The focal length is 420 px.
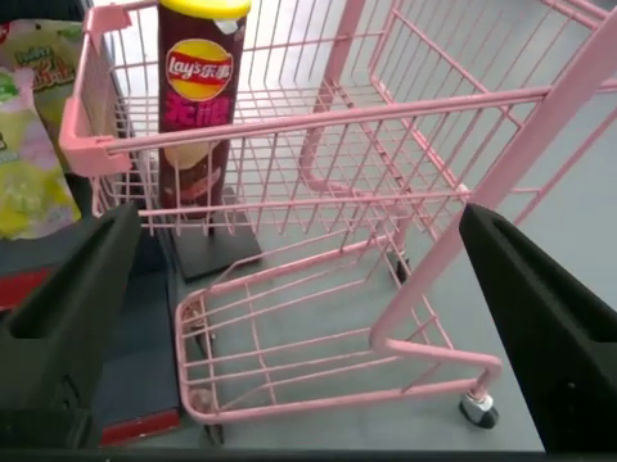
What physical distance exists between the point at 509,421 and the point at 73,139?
102.1 cm

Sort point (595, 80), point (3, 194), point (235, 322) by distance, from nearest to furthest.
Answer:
point (595, 80)
point (3, 194)
point (235, 322)

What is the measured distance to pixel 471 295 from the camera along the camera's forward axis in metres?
1.160

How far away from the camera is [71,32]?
1.709ft

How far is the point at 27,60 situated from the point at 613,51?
24.50 inches

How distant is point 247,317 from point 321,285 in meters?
0.216

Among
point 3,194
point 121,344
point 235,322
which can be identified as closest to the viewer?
point 3,194

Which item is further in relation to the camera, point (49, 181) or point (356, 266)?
point (356, 266)

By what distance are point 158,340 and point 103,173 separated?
0.582 meters

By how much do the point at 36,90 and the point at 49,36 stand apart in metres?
0.072

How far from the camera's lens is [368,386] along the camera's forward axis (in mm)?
952

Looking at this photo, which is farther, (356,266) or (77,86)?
(356,266)

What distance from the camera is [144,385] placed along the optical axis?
76.2cm

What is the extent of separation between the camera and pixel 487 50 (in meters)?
2.153

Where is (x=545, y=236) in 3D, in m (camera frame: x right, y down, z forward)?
(0.691, 0.018, 1.320)

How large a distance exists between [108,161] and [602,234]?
1.444 metres

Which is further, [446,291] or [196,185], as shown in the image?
[446,291]

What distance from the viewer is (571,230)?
1.340 m

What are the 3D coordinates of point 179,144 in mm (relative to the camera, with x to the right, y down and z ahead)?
(-100, -67, 318)

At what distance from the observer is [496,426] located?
3.144 feet

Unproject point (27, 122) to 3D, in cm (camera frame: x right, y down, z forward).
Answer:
(-30.4, -11.8, 43.1)

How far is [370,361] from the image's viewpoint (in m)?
0.983

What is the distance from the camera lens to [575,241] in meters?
1.312
